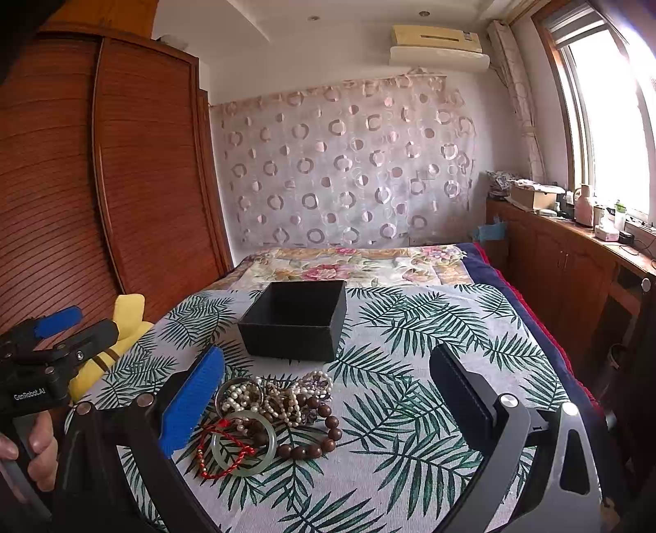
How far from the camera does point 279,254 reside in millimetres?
1559

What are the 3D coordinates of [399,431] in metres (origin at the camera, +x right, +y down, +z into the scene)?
(0.069, 0.149, 0.203)

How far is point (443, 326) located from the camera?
13.47 inches

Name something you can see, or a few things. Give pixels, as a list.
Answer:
- pale green bangle [243, 444]
- black box [297, 319]

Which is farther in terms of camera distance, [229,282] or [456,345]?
[229,282]

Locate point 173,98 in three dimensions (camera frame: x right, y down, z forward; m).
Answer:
(-0.806, -0.935, 0.886)

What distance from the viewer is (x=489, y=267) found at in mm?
1101

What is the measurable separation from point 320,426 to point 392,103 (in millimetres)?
2241

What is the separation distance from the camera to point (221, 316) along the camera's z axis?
0.45 meters

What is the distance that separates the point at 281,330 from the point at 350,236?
2.00 meters

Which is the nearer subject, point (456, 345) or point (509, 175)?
point (456, 345)

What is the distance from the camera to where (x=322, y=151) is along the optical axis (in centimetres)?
196.9

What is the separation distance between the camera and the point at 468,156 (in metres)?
1.74

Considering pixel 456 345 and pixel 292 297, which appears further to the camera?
pixel 292 297

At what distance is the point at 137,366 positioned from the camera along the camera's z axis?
316 millimetres

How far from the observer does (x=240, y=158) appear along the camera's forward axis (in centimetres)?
208.5

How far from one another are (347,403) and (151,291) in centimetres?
103.5

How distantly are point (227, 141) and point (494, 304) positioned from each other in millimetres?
2468
